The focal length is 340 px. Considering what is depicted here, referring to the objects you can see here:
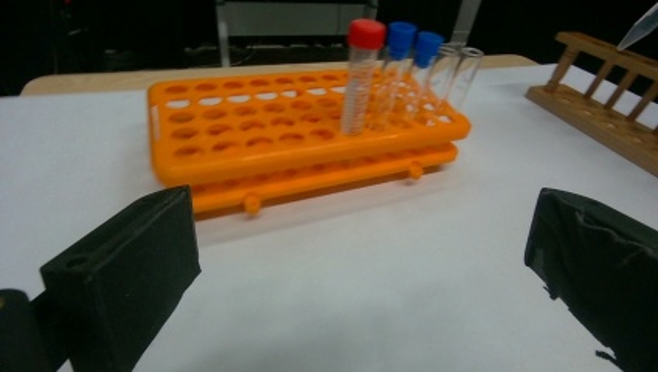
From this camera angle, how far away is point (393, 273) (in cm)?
21.7

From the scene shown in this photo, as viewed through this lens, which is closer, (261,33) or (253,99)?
(253,99)

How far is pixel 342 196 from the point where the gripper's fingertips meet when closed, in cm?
15.4

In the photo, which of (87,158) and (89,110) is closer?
(87,158)

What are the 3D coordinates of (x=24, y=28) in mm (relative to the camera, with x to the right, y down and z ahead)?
(-939, -487, 1032)

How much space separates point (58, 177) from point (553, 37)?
139.2cm

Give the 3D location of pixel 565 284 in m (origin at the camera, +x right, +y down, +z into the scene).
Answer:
(0.054, 0.022, 0.076)

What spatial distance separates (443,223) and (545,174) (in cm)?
14.4

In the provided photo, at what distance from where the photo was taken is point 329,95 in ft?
0.963

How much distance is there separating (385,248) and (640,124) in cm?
38.6

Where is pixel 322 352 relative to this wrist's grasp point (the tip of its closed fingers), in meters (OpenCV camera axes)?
(-0.013, 0.079, 0.061)

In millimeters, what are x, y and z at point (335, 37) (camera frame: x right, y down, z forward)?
(44, -980, 2209)

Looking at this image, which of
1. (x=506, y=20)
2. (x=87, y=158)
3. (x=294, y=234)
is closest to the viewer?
(x=294, y=234)

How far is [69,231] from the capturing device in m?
0.214

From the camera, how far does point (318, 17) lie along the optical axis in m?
1.698

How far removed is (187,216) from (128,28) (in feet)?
6.247

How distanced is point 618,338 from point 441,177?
24.2cm

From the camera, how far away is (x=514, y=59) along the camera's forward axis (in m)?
0.642

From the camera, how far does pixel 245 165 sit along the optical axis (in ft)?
0.702

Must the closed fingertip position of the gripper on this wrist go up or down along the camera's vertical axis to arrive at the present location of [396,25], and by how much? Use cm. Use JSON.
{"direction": "up", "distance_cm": 11.0}

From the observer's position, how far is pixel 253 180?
0.232 meters

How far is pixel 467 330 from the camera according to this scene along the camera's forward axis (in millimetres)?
192

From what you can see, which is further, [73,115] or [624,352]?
[73,115]

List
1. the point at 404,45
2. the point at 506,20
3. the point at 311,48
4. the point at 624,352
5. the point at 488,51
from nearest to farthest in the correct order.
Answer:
the point at 624,352, the point at 404,45, the point at 506,20, the point at 488,51, the point at 311,48

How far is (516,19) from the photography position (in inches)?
49.17

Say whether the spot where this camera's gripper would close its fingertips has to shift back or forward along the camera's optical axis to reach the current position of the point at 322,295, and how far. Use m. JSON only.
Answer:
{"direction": "forward", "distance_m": 0.086}

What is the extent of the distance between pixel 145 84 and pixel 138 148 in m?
0.163
